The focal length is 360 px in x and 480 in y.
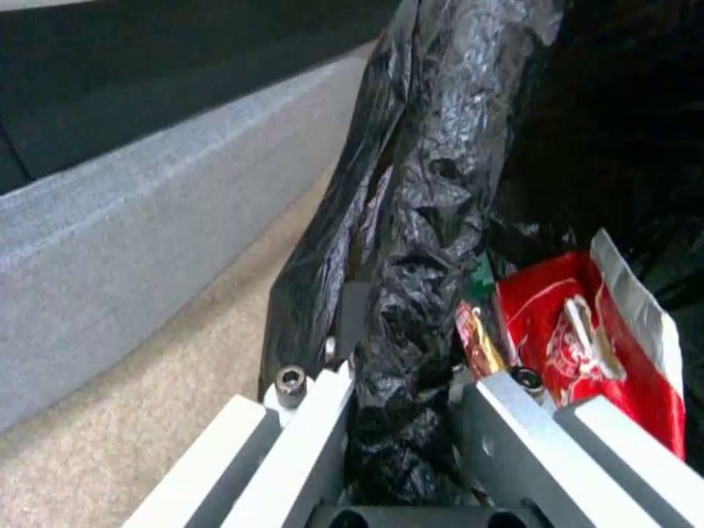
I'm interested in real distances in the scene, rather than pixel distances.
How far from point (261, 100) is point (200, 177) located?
9.8cm

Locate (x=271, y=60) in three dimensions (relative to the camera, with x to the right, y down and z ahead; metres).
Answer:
(-0.092, -0.171, 0.394)

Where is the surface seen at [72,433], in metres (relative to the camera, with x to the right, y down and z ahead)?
(-0.300, 0.133, 0.376)

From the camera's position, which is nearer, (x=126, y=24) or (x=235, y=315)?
(x=126, y=24)

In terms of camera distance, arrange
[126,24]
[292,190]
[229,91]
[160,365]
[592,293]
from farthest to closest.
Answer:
1. [292,190]
2. [160,365]
3. [229,91]
4. [126,24]
5. [592,293]

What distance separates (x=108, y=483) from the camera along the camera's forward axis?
1.189ft

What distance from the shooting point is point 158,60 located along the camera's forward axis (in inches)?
11.87

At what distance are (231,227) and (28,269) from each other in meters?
0.211

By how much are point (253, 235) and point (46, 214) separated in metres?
0.258

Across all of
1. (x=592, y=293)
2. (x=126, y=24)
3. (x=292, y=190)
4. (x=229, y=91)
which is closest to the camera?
(x=592, y=293)

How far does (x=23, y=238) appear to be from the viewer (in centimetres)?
27.3

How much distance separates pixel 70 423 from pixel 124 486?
0.083 metres

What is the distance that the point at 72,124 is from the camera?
0.929 feet

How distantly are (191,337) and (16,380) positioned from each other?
0.162 m

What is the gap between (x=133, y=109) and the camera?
1.024 feet

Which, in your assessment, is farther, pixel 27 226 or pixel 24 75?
pixel 27 226

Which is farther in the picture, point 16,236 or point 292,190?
point 292,190

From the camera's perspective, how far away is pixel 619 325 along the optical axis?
0.669ft

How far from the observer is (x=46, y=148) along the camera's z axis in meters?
0.281

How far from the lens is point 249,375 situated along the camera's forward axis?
44.1cm

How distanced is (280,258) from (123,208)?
0.786 ft

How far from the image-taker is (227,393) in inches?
16.77

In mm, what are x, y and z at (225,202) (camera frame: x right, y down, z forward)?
(-153, -57, 423)
